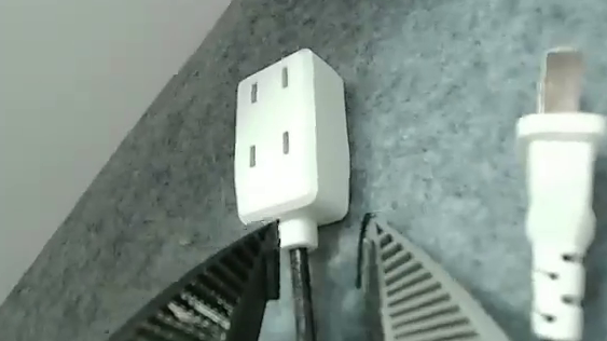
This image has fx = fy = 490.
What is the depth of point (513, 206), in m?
0.107
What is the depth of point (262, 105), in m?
0.144
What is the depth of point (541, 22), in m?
0.123
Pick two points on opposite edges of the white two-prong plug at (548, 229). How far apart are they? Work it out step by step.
Actual span ≈ 5.9 cm
Edges: (534, 333), (573, 50)
Span in the image = √((573 − 534)² + (333 − 50)²) = 286 px
